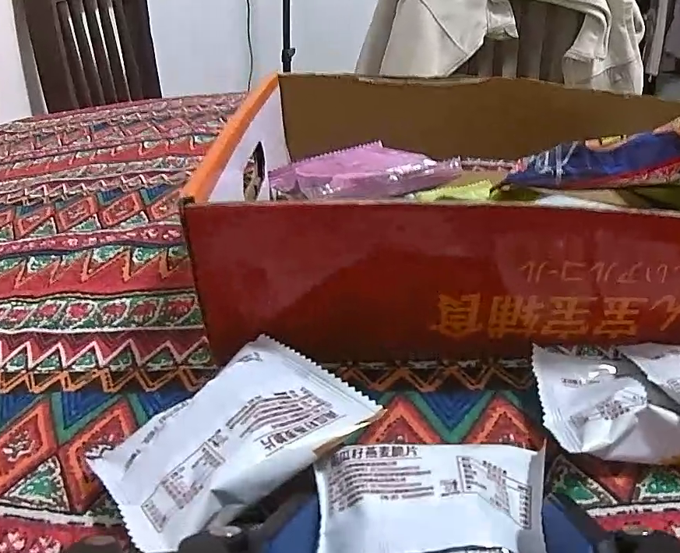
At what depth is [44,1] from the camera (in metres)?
0.694

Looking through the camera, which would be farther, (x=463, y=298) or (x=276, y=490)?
(x=463, y=298)

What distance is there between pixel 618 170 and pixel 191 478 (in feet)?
0.828

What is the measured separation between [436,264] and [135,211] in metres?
0.245

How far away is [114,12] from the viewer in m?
0.963

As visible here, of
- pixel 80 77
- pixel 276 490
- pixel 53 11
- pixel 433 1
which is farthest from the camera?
pixel 433 1

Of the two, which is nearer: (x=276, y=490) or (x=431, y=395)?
(x=276, y=490)

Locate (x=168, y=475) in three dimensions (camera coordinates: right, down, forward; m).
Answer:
(-0.053, 0.057, 0.163)

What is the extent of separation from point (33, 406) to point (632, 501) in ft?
0.753

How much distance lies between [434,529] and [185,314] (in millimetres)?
171

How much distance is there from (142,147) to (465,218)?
0.387 meters

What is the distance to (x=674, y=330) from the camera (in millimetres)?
214

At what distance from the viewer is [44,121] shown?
25.35 inches

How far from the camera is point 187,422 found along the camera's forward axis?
17.6 cm

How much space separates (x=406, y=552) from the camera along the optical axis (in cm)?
12.5

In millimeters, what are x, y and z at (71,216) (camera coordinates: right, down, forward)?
(-186, -46, 372)

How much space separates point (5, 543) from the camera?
6.18 inches

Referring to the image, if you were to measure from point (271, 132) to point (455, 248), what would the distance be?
0.203m

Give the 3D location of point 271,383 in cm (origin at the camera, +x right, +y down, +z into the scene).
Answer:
(-2.2, 3.4, 18.4)

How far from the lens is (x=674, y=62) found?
2907 millimetres

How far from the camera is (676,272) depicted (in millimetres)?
198

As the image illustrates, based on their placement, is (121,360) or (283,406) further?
(121,360)

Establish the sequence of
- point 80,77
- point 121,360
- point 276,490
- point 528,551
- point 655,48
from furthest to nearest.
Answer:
1. point 655,48
2. point 80,77
3. point 121,360
4. point 276,490
5. point 528,551
